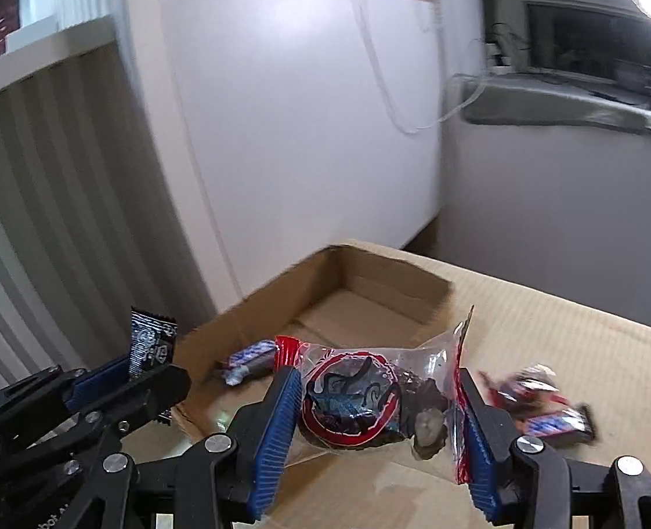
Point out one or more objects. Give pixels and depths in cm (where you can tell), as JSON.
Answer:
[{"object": "box", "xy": [368, 289], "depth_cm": 41.2}, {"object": "clear bag", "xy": [368, 396]}, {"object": "bed", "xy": [629, 358], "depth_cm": 25.7}]

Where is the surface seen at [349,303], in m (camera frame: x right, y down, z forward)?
(0.028, 0.045, 0.413)

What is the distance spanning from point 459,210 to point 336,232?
431 mm

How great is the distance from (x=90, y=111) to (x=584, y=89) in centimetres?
96.2

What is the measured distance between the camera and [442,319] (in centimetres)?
30.7

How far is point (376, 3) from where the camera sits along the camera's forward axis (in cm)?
47.7

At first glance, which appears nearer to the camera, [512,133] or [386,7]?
[386,7]

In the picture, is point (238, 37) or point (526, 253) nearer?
point (238, 37)

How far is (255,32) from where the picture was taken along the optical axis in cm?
34.8

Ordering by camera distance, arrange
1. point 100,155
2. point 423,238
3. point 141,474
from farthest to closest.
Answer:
point 423,238 → point 100,155 → point 141,474

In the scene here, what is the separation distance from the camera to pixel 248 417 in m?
0.09

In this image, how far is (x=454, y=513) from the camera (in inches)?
7.75

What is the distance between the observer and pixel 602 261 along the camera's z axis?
0.64 m

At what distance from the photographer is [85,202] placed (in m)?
0.37

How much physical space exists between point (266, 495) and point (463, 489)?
20.8 centimetres

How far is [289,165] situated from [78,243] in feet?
0.97

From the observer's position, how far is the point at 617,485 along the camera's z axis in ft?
0.16

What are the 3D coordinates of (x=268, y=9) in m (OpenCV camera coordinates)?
(-0.078, -0.305, 0.346)
